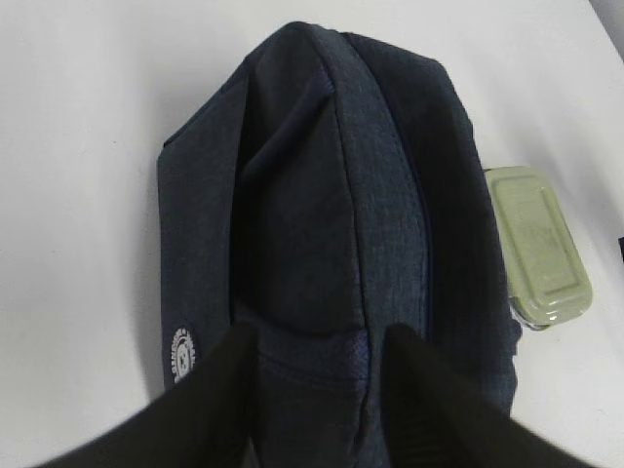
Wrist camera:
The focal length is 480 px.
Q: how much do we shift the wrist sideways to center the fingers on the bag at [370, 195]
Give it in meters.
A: 0.018 meters right
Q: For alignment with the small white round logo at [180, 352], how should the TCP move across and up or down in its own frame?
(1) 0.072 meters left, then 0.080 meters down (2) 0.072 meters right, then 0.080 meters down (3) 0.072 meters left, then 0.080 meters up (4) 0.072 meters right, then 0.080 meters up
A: (1) 0.072 meters left, then 0.080 meters down
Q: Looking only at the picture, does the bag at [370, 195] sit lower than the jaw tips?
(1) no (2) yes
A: (1) no
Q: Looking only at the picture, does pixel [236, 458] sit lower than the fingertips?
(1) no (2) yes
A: (2) yes
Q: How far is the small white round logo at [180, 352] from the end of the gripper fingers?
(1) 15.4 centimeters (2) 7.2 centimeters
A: (1) 15.4 centimeters
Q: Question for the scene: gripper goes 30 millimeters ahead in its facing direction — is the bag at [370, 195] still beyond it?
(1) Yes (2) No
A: (1) Yes
